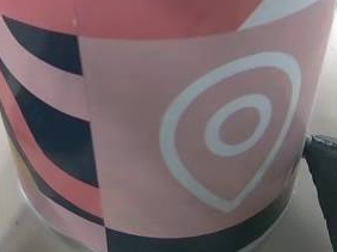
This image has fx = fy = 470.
The depth of the tube at (173, 31) is 6.1 centimetres.
The Euclidean distance from the tube at (173, 31) to point (114, 242) measures 4.9 centimetres.
For point (51, 77) versus point (114, 242), closer to the camera is point (51, 77).
Point (219, 166) has a depth from the camera of 8.0 centimetres.
Comparing point (158, 182) with point (255, 242), the nearer to the camera is point (158, 182).
Point (138, 232) has a depth from the camera of 8.9 centimetres.
Relative to the camera, point (257, 187) sits at a depth of 9.1 centimetres.
